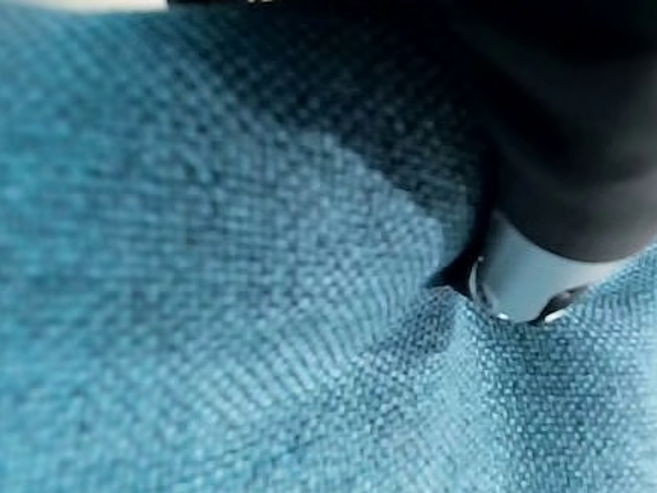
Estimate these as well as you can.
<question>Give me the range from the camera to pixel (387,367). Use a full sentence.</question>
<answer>Looking through the camera, pixel (387,367) is about 79mm away.</answer>
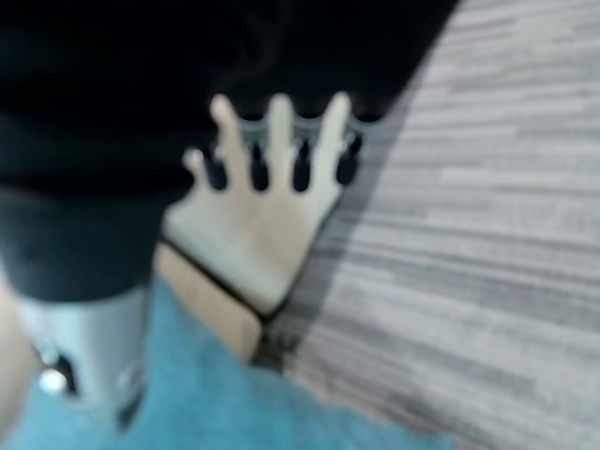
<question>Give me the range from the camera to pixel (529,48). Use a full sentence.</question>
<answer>Looking through the camera, pixel (529,48) is about 722mm away.</answer>
